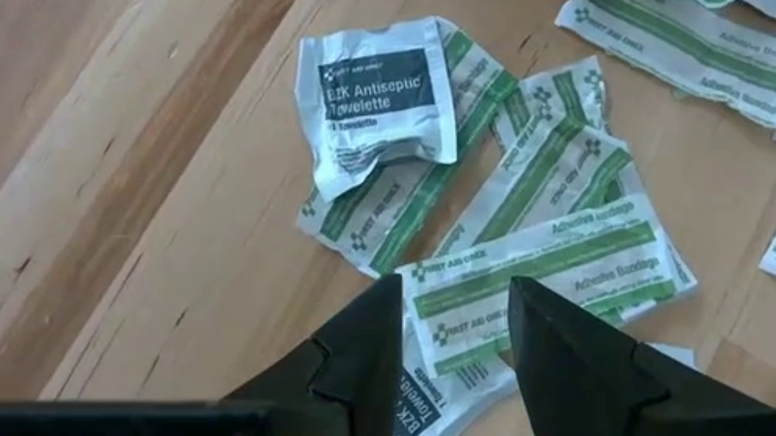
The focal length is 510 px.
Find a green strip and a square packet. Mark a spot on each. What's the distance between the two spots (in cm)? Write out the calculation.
Green strip: at (462, 294), depth ≈ 16.0 cm
Square packet: at (371, 91), depth ≈ 16.4 cm
Offset across the image ≈ 7.1 cm
Depth offset = 16.4 − 16.0 = 0.4 cm
Total distance = √(offset across the image² + depth offset²) = √(7.1² + 0.4²) = 7.1 cm
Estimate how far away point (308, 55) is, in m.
0.17
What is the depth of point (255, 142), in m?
0.16
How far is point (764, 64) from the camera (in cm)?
17.8
